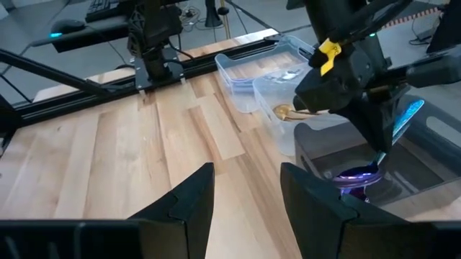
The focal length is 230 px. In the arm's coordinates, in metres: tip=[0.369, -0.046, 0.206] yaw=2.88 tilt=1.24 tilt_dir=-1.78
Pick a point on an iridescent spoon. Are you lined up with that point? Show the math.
Iridescent spoon: at (361, 176)
Spot straight below the gripper: below the image
Error right in the image ≈ 0.119 m
Error up in the image ≈ 0.095 m
Image right, in the arm's axes = (cos(yaw), sin(yaw)) = (cos(2.88), sin(2.88)) = (-0.966, 0.259)
Image up, in the arm's axes = (-sin(yaw), cos(yaw)) = (-0.259, -0.966)
Move = error right × image right + error up × image up = 0.119 × (-0.966, 0.259) + 0.095 × (-0.259, -0.966) = (-0.140, -0.061) m
Goal = tip + move = (0.369, -0.046) + (-0.140, -0.061) = (0.229, -0.107) m
Length of the move = √((-0.140)² + (-0.061)²) = 0.153 m
Lined up (within 0.02 m)? 0.153 ≥ 0.02, so no
